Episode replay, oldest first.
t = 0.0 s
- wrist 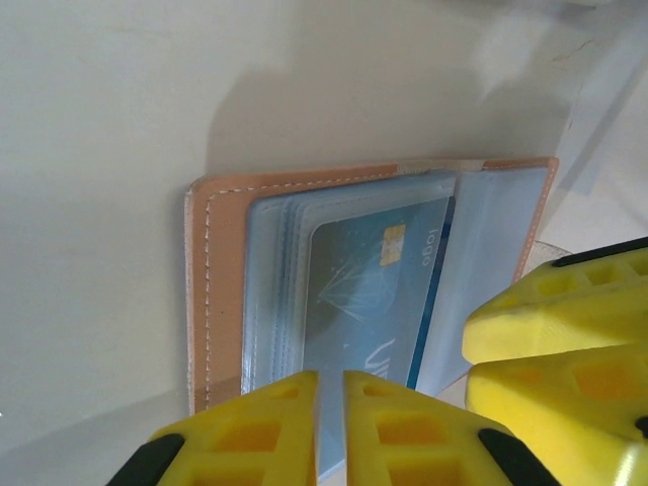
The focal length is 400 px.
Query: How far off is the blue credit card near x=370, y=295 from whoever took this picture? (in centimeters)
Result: 10.5
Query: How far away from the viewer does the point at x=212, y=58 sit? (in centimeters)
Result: 7.1
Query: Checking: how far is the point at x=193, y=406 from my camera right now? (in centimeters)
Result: 9.2
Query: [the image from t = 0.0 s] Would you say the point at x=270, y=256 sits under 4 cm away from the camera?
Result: No.
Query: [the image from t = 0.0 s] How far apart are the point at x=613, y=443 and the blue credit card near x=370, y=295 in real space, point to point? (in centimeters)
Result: 5.7
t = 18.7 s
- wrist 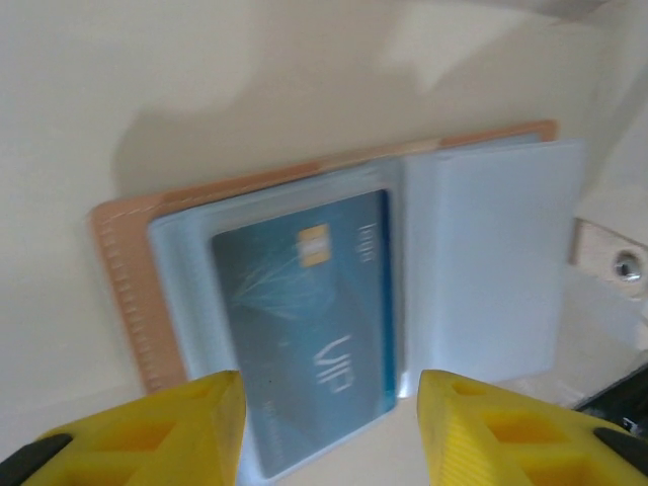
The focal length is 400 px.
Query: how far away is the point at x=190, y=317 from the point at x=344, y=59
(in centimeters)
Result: 8.0
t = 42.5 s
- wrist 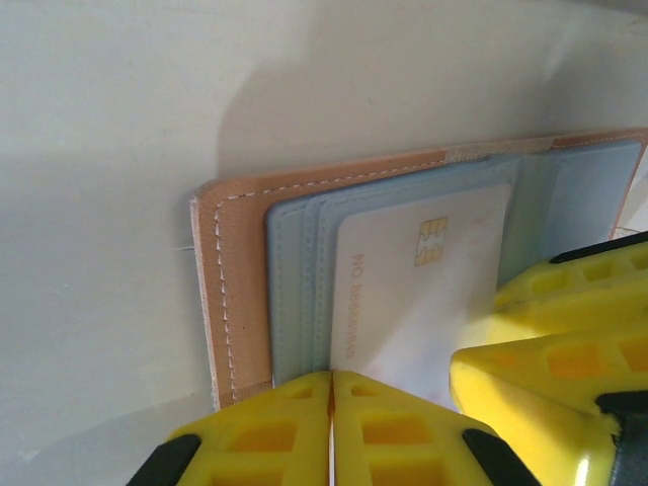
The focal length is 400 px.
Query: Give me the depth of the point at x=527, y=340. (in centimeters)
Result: 8.9
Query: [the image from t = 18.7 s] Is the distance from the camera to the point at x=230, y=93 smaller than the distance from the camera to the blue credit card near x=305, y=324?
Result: Yes.
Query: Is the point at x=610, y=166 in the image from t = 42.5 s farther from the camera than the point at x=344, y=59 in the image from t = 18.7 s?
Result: Yes.
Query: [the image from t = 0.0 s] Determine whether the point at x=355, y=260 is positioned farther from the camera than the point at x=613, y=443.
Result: Yes.
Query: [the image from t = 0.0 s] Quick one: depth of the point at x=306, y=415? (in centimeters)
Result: 7.0
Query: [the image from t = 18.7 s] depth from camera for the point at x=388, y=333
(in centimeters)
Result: 13.4
